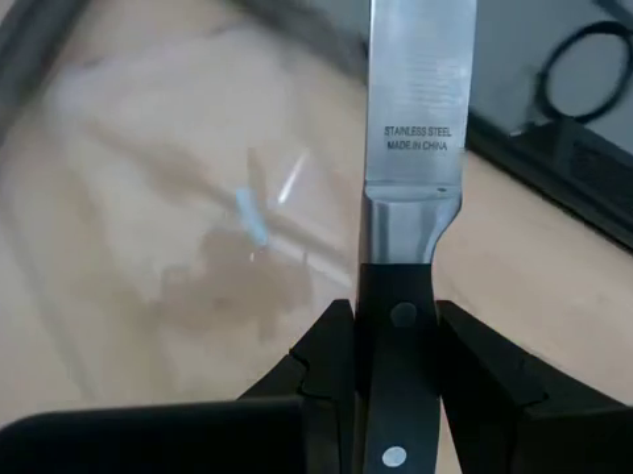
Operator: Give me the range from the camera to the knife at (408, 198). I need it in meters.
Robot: Its depth is about 0.086 meters.
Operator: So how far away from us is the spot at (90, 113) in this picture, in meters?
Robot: It's 0.263 meters away.
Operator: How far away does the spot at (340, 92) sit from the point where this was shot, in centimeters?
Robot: 29.3 centimeters.
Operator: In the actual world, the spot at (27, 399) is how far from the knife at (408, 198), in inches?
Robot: Looks like 10.6 inches.
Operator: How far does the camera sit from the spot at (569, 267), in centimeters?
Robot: Maybe 33.1 centimeters.
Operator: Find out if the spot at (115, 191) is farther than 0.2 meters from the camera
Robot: Yes
